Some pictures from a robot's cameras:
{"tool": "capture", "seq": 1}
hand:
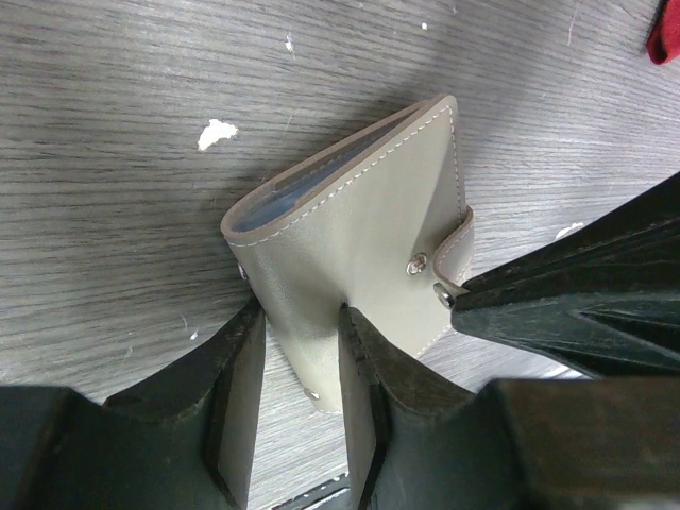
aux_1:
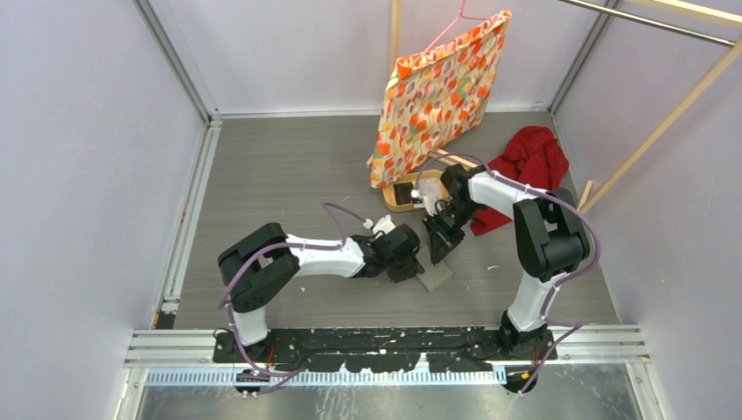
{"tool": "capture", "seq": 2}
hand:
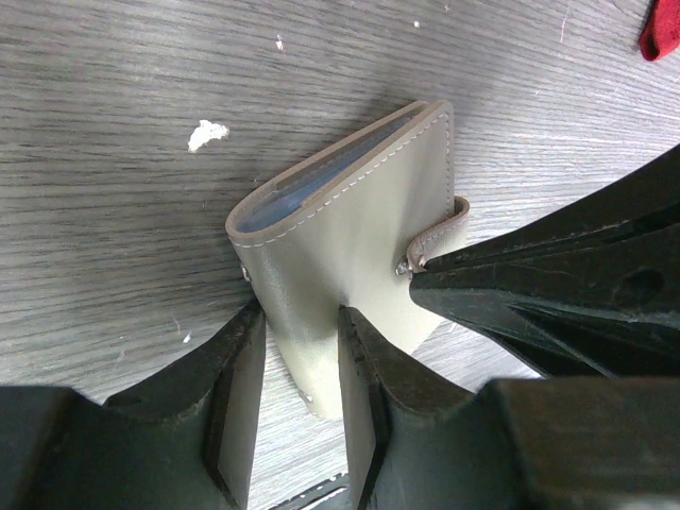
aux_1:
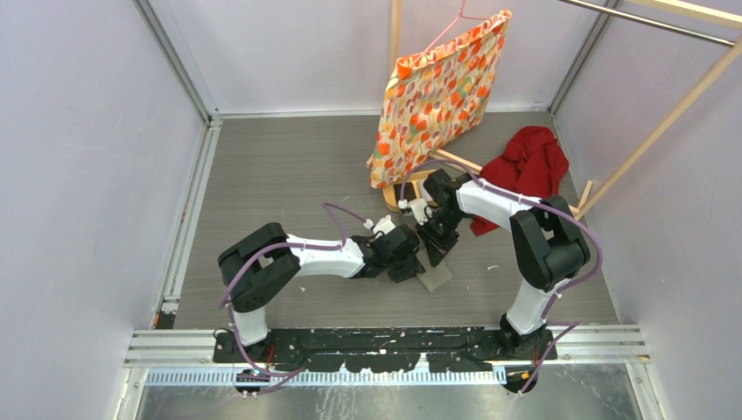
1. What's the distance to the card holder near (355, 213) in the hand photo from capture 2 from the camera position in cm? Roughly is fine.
That's 13 cm.
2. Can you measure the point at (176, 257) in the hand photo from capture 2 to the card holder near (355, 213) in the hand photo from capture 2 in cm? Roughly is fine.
Straight line: 5 cm.
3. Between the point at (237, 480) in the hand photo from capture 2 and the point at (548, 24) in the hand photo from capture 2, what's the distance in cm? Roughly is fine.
Close to 18 cm.
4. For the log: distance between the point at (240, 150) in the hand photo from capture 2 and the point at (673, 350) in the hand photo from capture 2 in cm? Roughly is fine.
Looks like 11 cm.
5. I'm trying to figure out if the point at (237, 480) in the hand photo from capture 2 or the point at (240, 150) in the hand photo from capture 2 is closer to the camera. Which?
The point at (237, 480) in the hand photo from capture 2 is closer.
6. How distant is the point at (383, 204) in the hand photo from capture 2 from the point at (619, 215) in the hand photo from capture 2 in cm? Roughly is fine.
6 cm or so.
